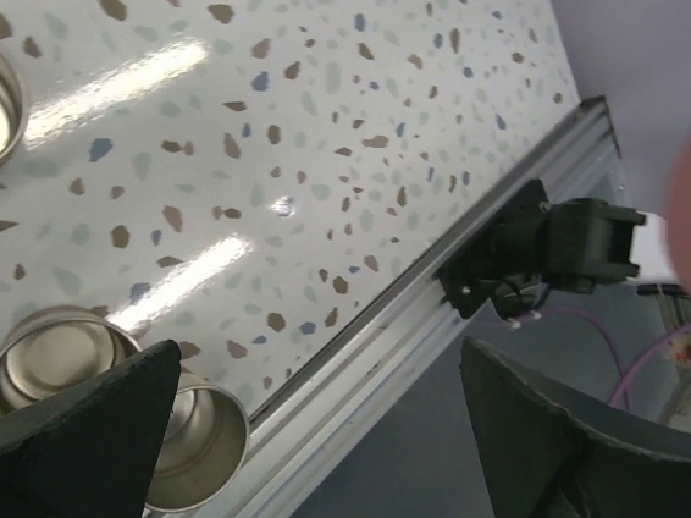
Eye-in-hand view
the depth at the surface at (40, 431)? Tell me briefly.
About 81 millimetres from the camera.
For this image, determine the depth of the surface at (603, 59). Tell me briefly.
It's 639 millimetres away.
Find the distance between the surface at (575, 516) and the camera. Tell me briefly.
Roughly 74 millimetres from the viewpoint.
I need to know: is the surface at (470, 193) nearer the camera than the surface at (121, 91) is? Return a boolean.
false
